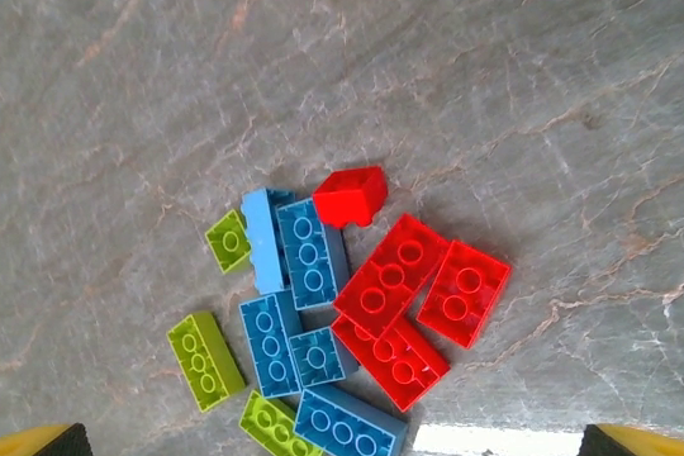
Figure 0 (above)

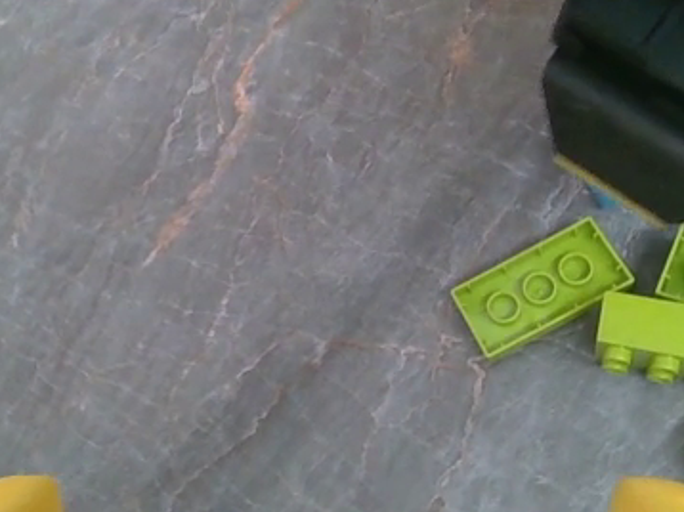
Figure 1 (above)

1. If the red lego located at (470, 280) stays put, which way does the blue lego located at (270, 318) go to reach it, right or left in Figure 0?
right
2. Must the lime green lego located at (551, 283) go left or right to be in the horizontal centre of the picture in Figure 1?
left
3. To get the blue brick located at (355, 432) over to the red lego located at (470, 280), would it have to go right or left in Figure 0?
right
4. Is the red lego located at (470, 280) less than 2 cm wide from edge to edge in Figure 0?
No
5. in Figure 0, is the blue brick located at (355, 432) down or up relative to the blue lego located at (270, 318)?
down
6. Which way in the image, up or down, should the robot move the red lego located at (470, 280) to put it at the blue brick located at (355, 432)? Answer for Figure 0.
down
